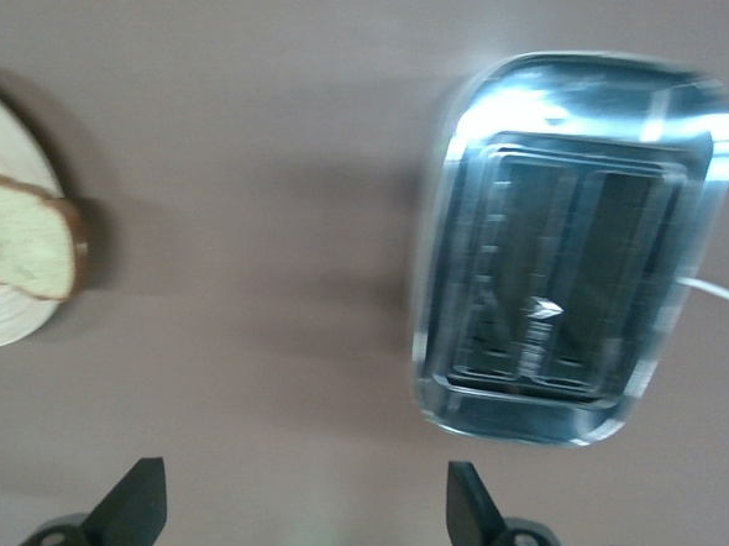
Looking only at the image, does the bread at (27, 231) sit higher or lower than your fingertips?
Higher.
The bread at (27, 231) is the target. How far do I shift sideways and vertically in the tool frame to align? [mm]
294 mm to the left, 90 mm up.
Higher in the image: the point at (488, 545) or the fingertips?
The fingertips.
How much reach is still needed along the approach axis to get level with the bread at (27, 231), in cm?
31.4 cm.
